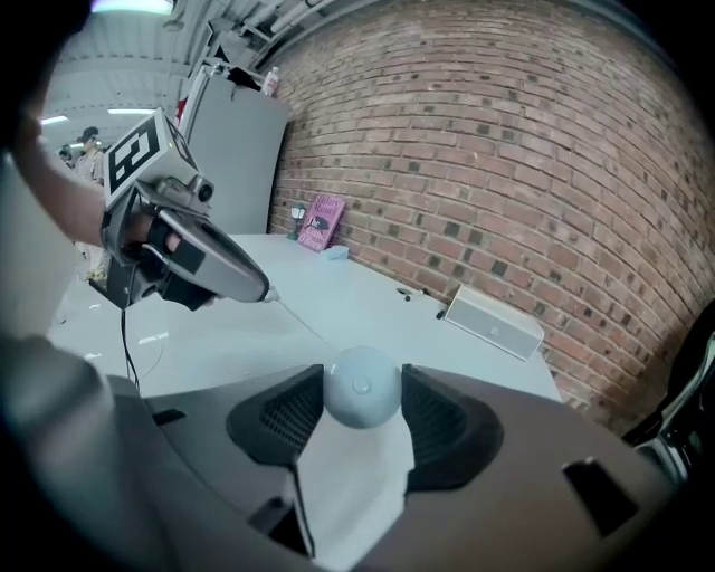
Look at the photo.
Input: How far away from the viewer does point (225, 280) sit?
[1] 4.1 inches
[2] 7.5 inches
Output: 1
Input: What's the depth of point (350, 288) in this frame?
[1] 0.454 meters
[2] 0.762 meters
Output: 1
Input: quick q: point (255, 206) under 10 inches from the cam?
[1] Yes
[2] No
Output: 2
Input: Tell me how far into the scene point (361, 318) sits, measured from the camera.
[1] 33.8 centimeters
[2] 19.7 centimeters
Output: 1
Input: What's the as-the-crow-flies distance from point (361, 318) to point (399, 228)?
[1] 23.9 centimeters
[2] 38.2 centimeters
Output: 2
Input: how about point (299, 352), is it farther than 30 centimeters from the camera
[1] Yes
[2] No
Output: 2
